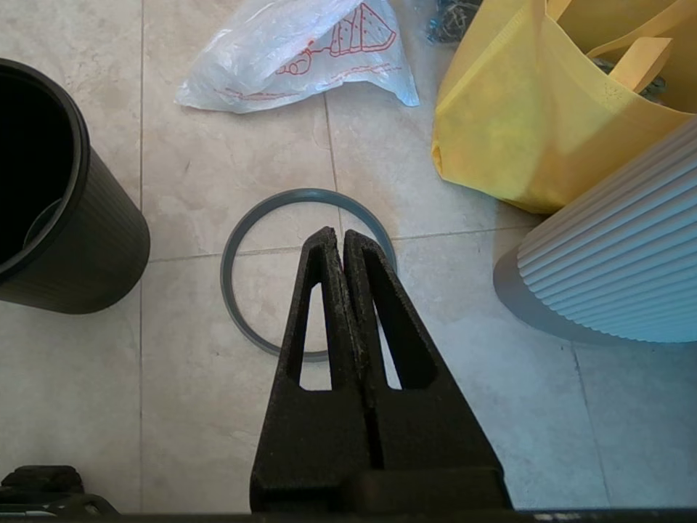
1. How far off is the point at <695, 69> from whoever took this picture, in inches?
19.8 in or so.
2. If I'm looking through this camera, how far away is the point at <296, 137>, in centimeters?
I'd say 73.5 cm.
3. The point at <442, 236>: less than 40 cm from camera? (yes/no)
no
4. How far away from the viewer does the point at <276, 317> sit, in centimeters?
Roughly 65.8 cm.
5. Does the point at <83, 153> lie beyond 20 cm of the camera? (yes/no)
yes
